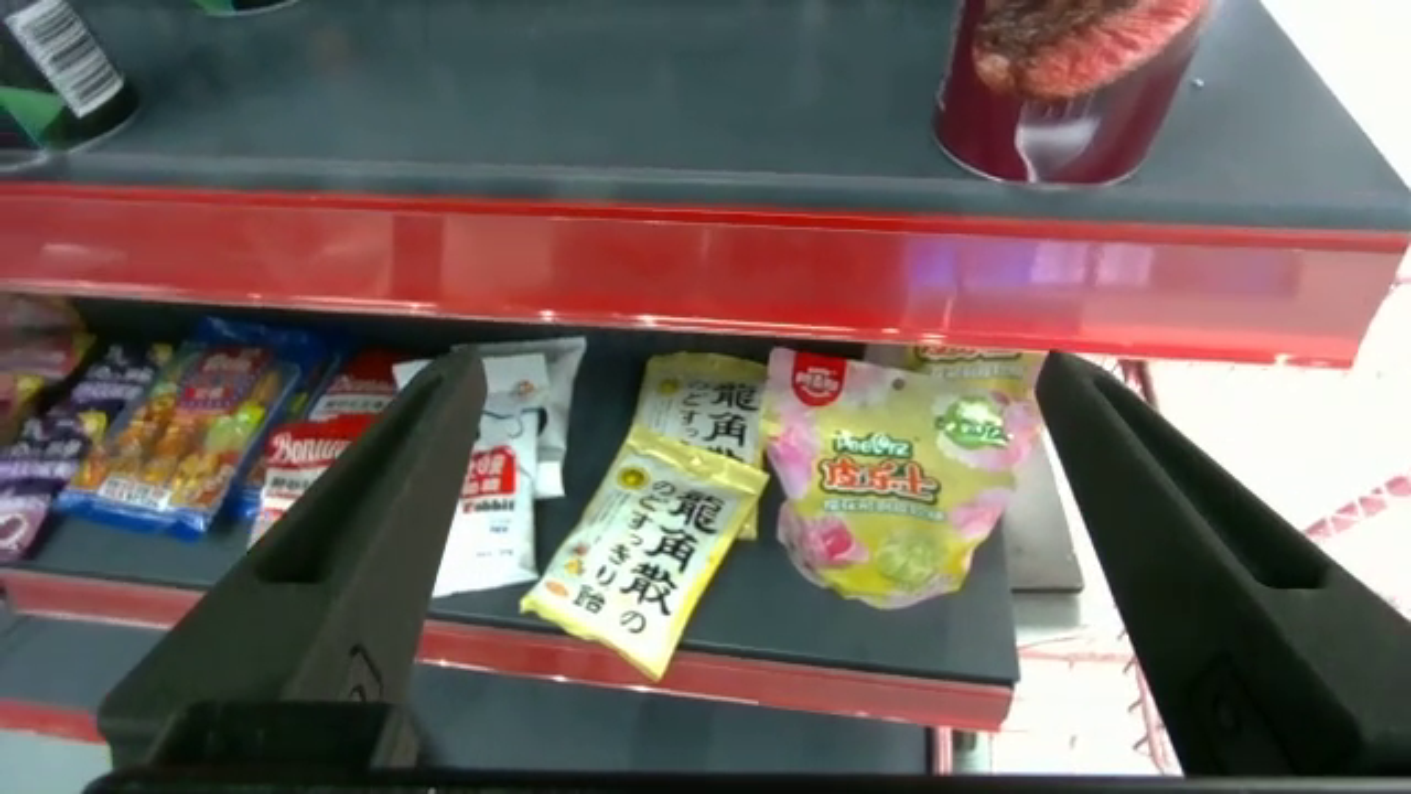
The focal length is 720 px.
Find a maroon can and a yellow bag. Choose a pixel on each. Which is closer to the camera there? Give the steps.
Maroon can: pixel (1065, 78), depth ≈ 18.9 cm
Yellow bag: pixel (629, 572), depth ≈ 56.8 cm
Depths: 18.9 < 56.8
Closer to the camera: maroon can
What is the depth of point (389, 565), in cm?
8.5
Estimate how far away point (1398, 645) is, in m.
0.069
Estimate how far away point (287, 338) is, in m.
0.748
